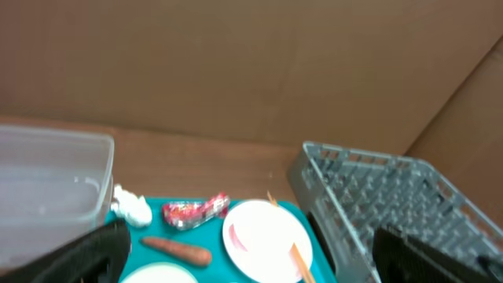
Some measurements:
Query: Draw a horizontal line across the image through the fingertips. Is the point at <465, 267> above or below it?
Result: In the image, the point at <465, 267> is below the fingertips.
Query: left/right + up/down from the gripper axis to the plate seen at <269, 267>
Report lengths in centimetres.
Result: The in-plane displacement from the gripper axis to the plate seen at <269, 267> amounts to 3.2 cm to the right and 33.4 cm down.
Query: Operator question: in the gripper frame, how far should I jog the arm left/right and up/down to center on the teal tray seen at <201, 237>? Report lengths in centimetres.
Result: It's 9.7 cm to the left and 30.7 cm down in the gripper's frame.
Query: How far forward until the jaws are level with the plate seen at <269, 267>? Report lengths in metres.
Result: 0.243 m.
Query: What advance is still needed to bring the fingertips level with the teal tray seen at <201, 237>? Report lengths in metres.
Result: 0.289 m ahead.
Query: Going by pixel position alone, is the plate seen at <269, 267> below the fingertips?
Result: Yes.
